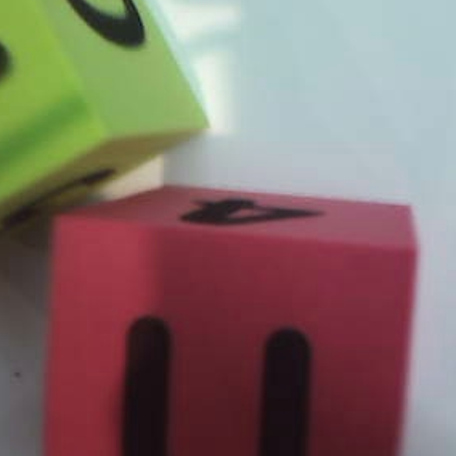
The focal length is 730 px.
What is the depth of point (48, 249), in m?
0.16
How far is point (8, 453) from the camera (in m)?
0.16
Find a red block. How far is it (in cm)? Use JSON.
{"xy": [228, 337], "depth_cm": 9.6}
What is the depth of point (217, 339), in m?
0.10
